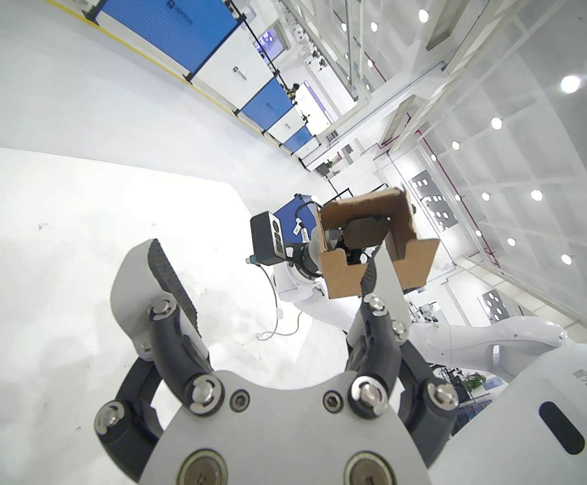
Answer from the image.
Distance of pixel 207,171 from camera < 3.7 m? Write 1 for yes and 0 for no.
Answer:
1
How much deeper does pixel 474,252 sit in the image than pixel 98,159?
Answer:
5.50 m
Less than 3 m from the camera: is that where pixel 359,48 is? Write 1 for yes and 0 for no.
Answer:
0
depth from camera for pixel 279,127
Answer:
5.08 m
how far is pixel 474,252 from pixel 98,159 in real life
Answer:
9.03 m
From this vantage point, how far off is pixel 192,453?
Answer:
0.05 m
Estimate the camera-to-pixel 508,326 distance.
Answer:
0.40 m
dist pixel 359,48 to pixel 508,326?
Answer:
7.24 m
